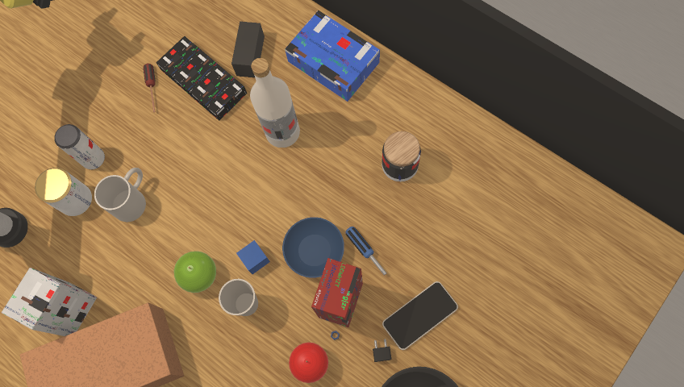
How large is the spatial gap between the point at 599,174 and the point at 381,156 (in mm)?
455

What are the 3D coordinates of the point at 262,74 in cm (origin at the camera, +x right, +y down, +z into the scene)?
(-14.0, -20.9, 116.4)

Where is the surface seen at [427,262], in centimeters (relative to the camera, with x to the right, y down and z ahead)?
(17.5, 14.1, 134.8)

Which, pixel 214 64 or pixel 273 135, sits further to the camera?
pixel 214 64

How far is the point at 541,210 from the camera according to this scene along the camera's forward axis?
4.493 ft

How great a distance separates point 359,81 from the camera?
144.8 centimetres

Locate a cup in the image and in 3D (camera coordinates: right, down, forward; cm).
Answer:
(238, 297), at (-21.0, 21.2, 134.1)

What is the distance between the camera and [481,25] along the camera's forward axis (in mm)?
1199

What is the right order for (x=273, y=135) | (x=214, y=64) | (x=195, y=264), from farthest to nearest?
(x=214, y=64) > (x=273, y=135) > (x=195, y=264)

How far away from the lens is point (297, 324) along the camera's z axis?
1324 mm

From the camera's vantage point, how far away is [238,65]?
1.445 meters

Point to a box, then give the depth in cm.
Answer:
(48, 304), 119.3 cm

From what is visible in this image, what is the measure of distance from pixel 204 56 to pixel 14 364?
75.1 centimetres

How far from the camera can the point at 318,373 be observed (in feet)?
4.061

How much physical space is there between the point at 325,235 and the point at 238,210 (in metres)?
0.195

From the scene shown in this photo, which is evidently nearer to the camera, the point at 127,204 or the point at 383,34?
the point at 127,204

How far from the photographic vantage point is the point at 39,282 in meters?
1.201

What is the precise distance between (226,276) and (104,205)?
11.36 inches

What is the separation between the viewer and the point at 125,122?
1.475 metres
